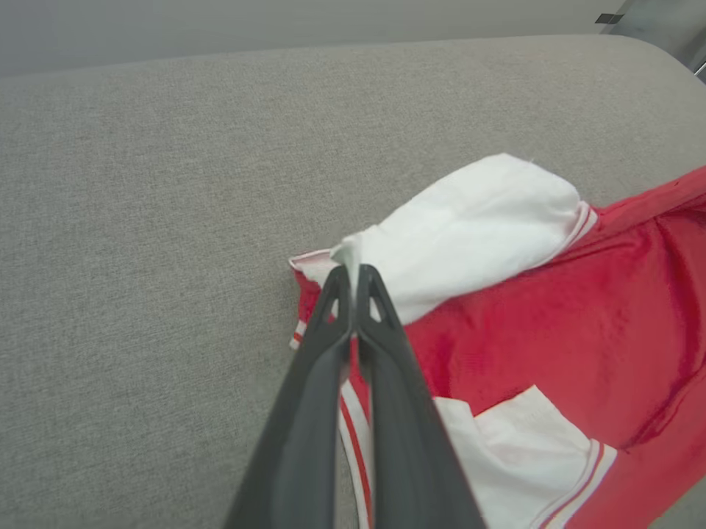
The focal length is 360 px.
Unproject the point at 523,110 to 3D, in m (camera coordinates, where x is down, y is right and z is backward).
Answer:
(-0.152, 0.167, -0.349)

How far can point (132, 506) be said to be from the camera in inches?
6.65

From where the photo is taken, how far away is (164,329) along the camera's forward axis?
0.201 m

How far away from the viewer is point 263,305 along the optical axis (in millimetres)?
217

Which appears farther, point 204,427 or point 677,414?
point 677,414

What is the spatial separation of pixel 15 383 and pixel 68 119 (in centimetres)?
19.3

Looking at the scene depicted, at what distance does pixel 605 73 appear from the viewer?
0.429 meters

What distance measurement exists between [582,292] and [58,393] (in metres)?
0.335

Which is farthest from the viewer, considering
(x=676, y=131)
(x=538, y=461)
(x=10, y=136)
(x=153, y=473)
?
(x=676, y=131)

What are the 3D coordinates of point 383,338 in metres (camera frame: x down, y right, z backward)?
(0.016, 0.007, -0.078)

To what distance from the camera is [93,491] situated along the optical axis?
16.7cm

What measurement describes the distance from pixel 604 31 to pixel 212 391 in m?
0.964

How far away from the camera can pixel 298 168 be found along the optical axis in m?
0.265

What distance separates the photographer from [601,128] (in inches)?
14.34

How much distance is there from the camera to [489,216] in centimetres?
14.0

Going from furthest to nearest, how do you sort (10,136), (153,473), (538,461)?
(10,136) > (538,461) > (153,473)

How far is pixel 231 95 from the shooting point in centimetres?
29.3

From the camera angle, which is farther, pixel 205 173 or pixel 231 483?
pixel 205 173

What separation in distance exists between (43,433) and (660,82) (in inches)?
27.57

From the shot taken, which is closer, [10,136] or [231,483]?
[231,483]

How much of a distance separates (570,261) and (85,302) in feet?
1.070

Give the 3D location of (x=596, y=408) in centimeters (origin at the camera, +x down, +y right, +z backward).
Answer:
(9.2, 15.5, -23.3)

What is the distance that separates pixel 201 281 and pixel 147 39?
18.18 inches
